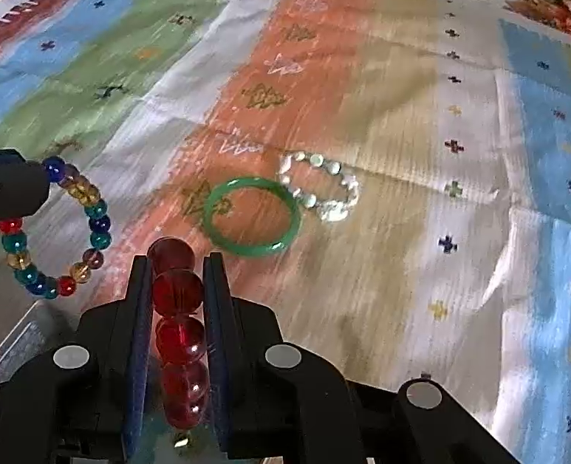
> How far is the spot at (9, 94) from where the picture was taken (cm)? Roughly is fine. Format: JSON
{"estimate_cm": 39}
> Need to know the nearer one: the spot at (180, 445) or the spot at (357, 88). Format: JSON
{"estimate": "spot at (180, 445)"}
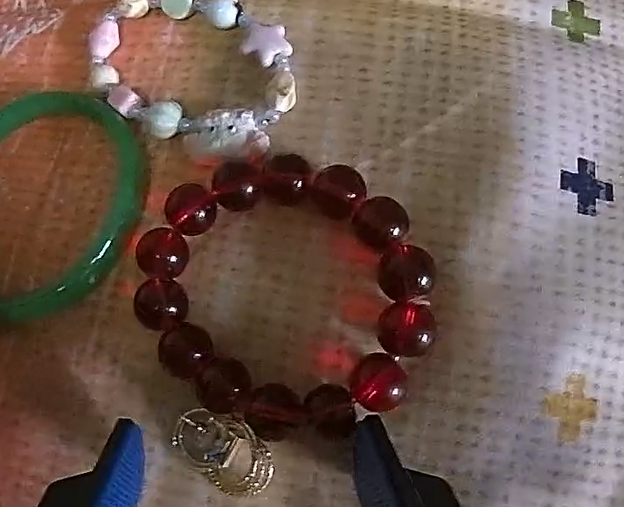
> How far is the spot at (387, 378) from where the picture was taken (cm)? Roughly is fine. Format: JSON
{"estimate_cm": 12}
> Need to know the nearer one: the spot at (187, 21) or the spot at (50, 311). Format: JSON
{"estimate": "spot at (50, 311)"}
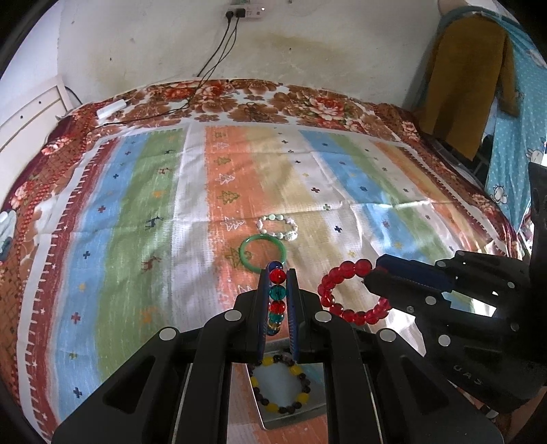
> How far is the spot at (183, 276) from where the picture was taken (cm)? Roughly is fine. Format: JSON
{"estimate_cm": 27}
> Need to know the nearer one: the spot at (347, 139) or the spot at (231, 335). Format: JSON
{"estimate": "spot at (231, 335)"}
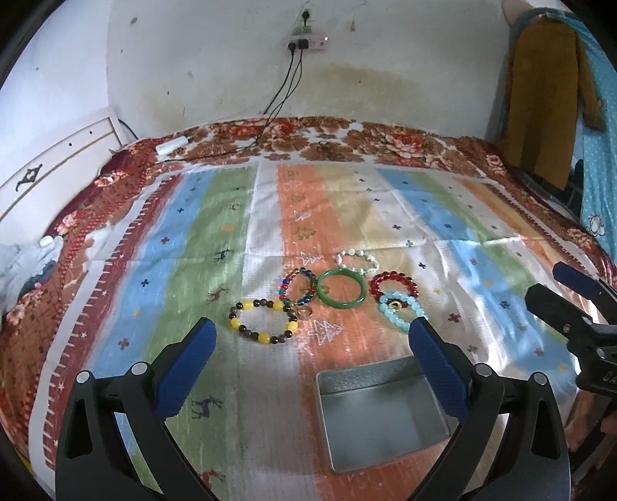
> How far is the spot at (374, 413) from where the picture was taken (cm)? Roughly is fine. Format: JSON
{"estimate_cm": 20}
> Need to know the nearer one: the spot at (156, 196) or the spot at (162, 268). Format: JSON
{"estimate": "spot at (162, 268)"}
